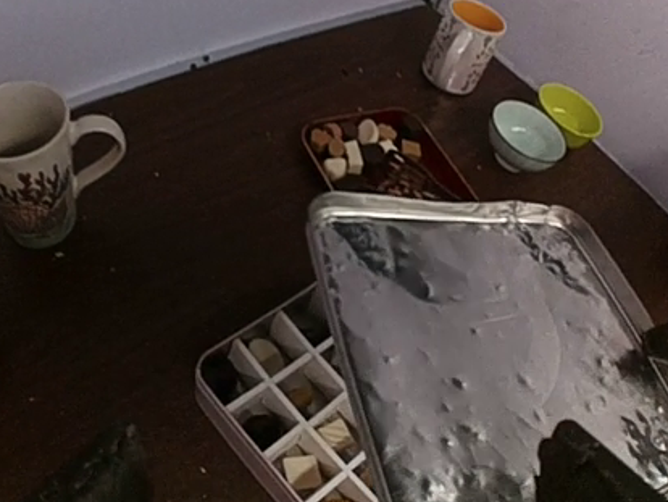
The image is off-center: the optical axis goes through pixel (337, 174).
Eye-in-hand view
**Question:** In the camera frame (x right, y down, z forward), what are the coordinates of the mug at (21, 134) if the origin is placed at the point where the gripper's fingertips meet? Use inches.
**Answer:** (-11.0, -3.4, 13.0)

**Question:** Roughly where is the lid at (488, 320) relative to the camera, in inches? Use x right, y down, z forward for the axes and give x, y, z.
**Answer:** (2.7, 2.7, 9.4)

